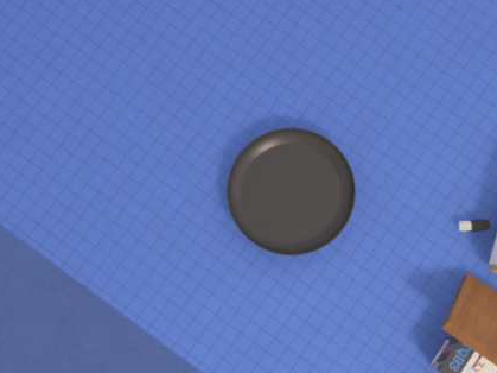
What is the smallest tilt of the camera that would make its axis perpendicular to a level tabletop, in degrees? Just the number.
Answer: 9
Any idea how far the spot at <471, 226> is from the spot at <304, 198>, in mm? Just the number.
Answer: 210
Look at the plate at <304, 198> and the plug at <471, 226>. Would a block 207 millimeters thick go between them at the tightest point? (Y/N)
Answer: N.
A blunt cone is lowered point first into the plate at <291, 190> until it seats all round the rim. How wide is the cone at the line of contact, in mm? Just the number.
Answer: 157
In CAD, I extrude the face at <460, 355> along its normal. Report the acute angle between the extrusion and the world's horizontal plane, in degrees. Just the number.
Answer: 90
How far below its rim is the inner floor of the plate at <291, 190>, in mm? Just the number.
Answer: 17
